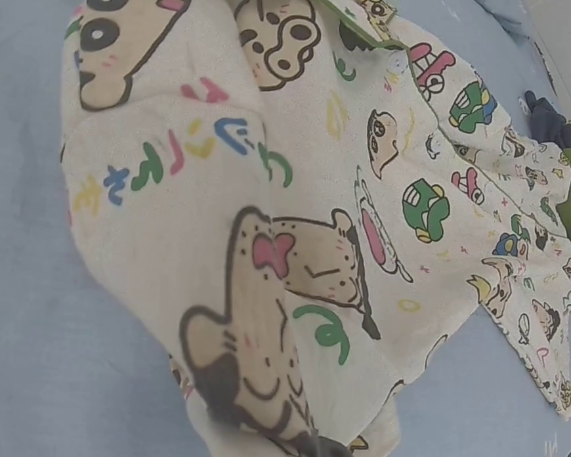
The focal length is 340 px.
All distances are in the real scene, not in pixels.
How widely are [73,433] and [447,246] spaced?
0.810ft

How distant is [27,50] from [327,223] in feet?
0.495

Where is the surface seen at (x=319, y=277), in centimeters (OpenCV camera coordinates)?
(1.1, 1.6, 11.3)

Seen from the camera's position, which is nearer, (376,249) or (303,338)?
(303,338)

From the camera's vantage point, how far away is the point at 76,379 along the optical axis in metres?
0.100

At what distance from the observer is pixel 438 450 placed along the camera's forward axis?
173 mm

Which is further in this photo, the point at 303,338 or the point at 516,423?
the point at 516,423

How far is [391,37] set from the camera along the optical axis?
194mm

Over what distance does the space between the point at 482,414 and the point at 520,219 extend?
0.227 metres

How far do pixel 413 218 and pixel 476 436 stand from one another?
164 millimetres

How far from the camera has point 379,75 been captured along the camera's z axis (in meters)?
0.200

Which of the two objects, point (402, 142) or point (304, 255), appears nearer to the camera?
point (304, 255)

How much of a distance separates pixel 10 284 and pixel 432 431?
0.226m

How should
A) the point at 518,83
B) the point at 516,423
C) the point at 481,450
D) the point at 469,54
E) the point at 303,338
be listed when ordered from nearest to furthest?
the point at 303,338, the point at 481,450, the point at 516,423, the point at 469,54, the point at 518,83

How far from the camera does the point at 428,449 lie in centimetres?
16.9

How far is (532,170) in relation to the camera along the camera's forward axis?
428 millimetres

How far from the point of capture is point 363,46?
6.95 inches

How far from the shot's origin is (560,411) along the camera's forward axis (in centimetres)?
27.0

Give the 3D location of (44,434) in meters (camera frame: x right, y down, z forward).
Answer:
(-0.082, 0.066, 0.088)

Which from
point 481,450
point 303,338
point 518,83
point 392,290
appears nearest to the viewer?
point 303,338

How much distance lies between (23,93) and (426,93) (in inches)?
9.52

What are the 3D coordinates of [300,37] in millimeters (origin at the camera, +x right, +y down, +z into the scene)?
(5, -77, 129)

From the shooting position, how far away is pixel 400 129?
0.745ft
